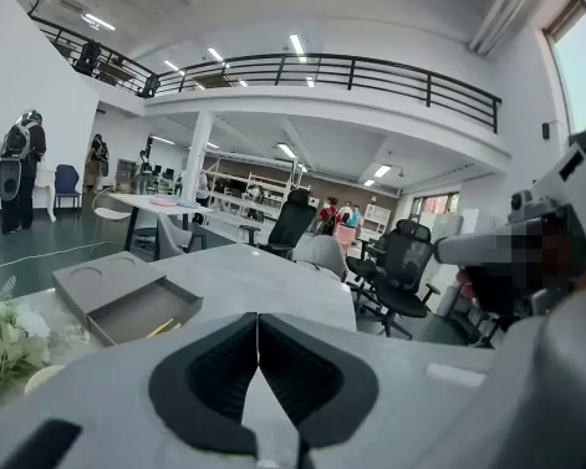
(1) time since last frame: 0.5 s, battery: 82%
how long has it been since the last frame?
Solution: 0.5 s
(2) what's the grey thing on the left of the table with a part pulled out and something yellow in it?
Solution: it's a grey box with an open drawer.
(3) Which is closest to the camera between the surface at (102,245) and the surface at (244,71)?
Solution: the surface at (102,245)
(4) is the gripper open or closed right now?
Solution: closed, the tips are touching
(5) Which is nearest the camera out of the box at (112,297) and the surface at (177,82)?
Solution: the box at (112,297)
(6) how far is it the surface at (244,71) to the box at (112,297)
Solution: 4654 millimeters
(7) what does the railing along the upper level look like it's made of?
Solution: it looks like it's made of black metal.
